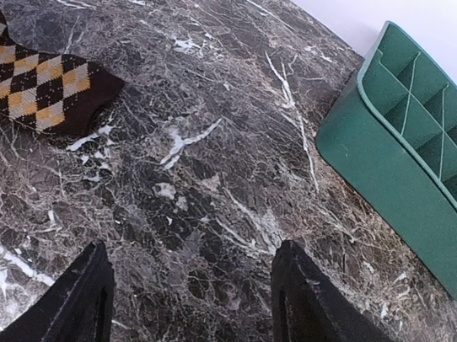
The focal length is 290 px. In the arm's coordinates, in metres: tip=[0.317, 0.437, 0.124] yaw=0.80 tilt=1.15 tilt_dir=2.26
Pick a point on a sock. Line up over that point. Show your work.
Sock: pixel (54, 93)
Spot straight below the gripper: (150, 286)
Offset right in the picture ≈ -0.092 m
Offset up in the picture ≈ 0.138 m
Picture right, in the arm's axes = (cos(yaw), sin(yaw)) = (cos(0.80), sin(0.80)) = (0.697, 0.717)
Picture up, in the arm's axes = (-sin(yaw), cos(yaw)) = (-0.717, 0.697)
Move = offset right · picture right + offset up · picture up = -0.092 · (0.697, 0.717) + 0.138 · (-0.717, 0.697) = (-0.163, 0.030) m
Goal = tip + move = (0.317, 0.437) + (-0.163, 0.030) = (0.154, 0.467) m
Distance to move = √((-0.163)² + 0.030²) = 0.166 m
Lined up to begin with (within 0.02 m)? 0.166 ≥ 0.02, so no
